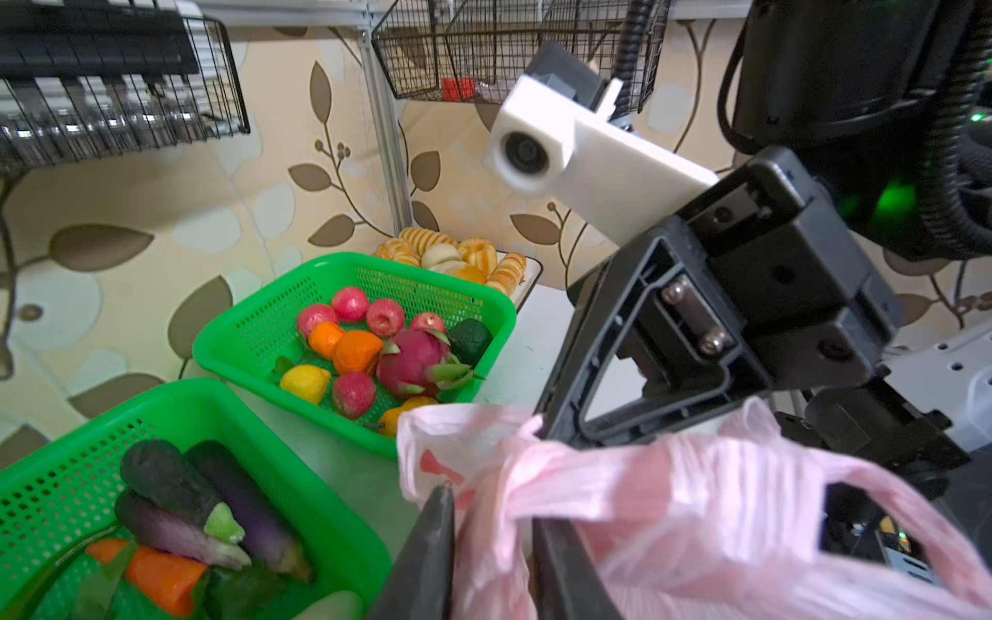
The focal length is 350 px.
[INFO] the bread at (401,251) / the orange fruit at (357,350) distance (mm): 284
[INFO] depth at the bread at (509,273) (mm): 663
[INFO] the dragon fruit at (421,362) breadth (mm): 90
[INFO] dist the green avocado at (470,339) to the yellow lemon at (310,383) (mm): 210
